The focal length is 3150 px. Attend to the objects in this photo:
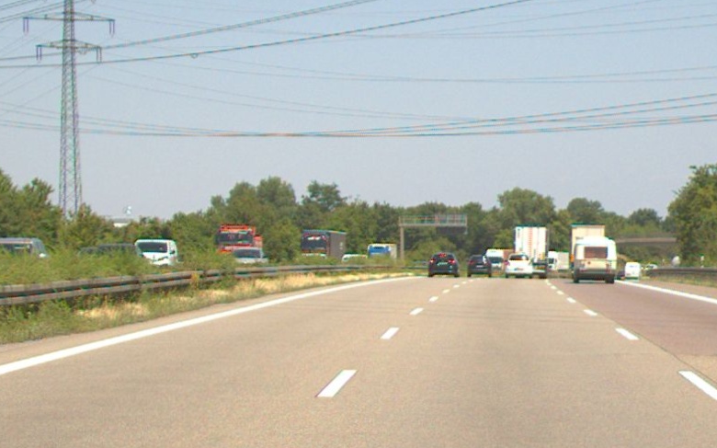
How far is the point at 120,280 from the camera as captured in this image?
6130 cm

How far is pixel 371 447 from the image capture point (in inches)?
880

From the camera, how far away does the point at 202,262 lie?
3075 inches

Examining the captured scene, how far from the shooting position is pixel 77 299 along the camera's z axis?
2058 inches
